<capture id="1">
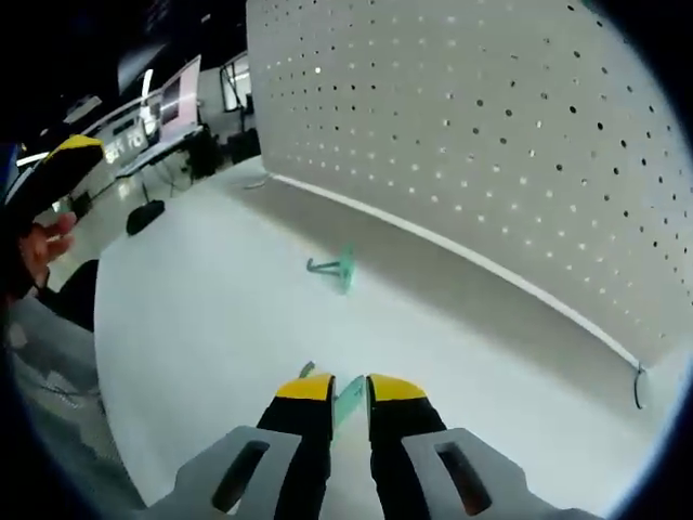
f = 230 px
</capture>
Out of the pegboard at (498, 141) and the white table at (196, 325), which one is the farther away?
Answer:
white table
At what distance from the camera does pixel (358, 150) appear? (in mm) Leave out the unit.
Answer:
232
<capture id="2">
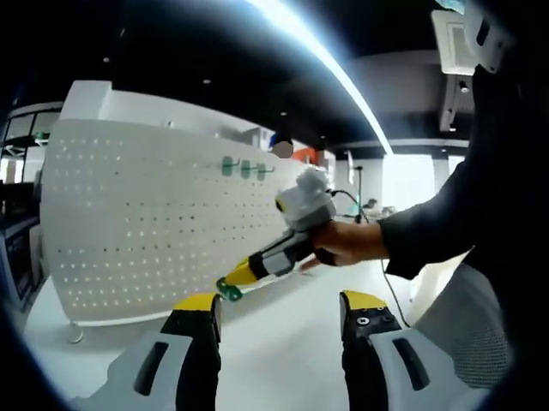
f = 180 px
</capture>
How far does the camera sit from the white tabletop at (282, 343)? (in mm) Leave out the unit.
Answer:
254
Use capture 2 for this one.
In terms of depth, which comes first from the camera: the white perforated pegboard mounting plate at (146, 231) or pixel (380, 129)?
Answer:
white perforated pegboard mounting plate at (146, 231)
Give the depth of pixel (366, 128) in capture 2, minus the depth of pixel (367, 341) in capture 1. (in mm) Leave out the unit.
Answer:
3570
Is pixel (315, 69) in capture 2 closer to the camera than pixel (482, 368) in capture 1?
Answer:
No.
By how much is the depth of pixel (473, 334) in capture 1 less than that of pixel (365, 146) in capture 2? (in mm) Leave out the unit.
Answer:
4609
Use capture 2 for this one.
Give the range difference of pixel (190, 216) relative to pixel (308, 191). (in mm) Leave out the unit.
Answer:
96
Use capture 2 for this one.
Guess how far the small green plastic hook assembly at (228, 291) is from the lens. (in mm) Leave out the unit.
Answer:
236
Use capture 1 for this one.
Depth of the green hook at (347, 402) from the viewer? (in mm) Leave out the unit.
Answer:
121
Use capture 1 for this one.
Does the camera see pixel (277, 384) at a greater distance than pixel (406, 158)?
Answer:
No.
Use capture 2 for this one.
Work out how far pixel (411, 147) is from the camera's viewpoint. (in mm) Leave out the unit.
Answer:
4016
